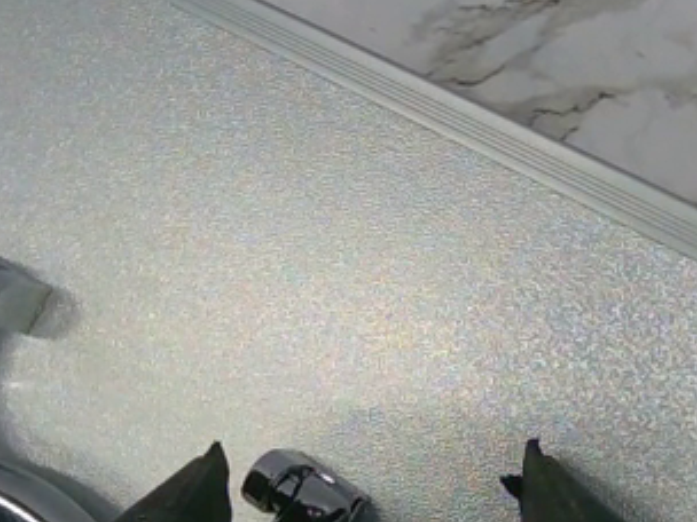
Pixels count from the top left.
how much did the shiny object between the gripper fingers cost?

can't tell from the photo

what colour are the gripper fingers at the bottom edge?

black

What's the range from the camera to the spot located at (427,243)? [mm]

Close to 161 mm.

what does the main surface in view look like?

It's a pale silvery-grey textured surface with a ridged trim strip along one edge.

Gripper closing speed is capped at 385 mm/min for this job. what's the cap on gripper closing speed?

The closing speed is capped at 385 mm/min.

